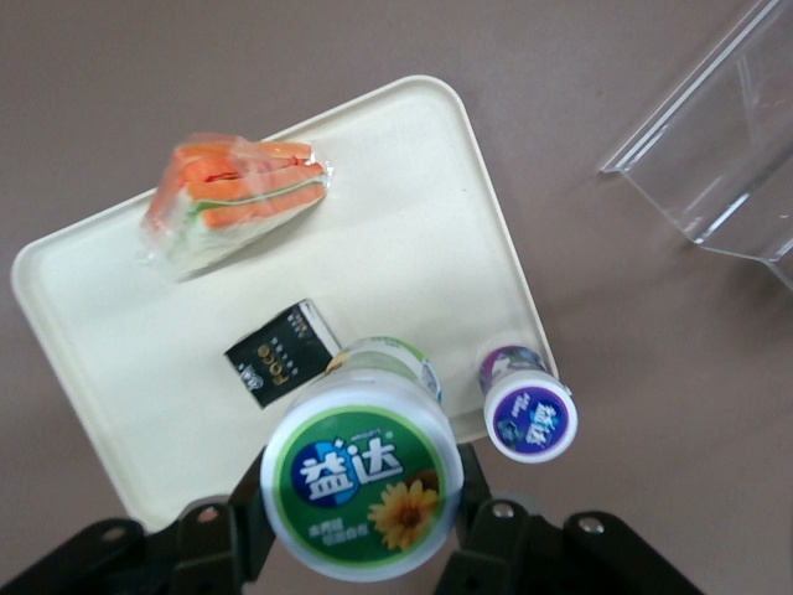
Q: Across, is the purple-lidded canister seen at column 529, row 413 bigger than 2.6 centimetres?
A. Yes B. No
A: A
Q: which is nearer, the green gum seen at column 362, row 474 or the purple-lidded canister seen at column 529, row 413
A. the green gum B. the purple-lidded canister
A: A
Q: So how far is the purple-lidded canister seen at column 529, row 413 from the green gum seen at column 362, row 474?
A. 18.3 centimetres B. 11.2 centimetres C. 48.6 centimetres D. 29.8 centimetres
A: A
